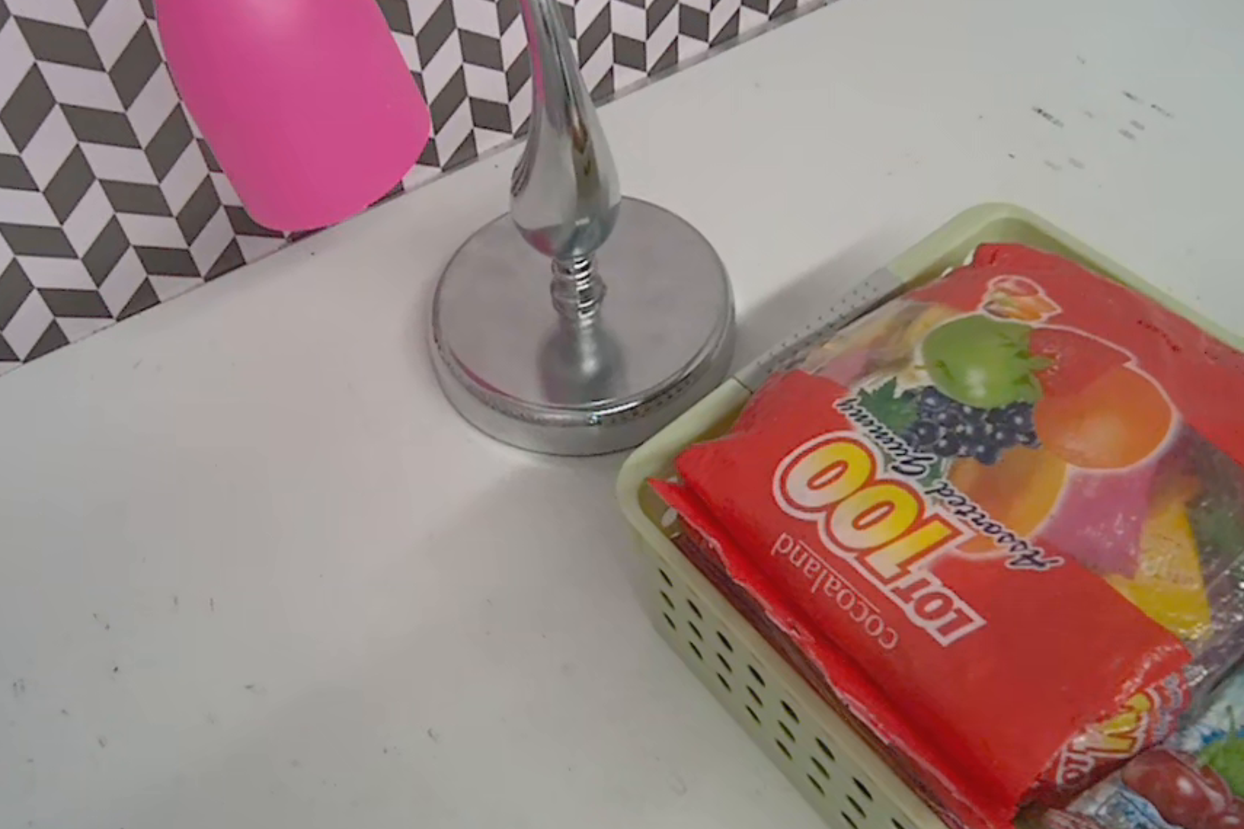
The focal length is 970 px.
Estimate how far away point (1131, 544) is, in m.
0.269
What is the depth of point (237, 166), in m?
0.363
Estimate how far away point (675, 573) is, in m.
0.329
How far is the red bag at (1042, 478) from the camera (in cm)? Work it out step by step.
Real span ≈ 16.4 cm
Edges: (824, 692), (1196, 328)
Span in pixels = √((1196 - 824)² + (692 - 328)²) = 520 px
Depth = focal length × real span / span in pixels = 970 × 16.4 / 520 = 30.6 cm
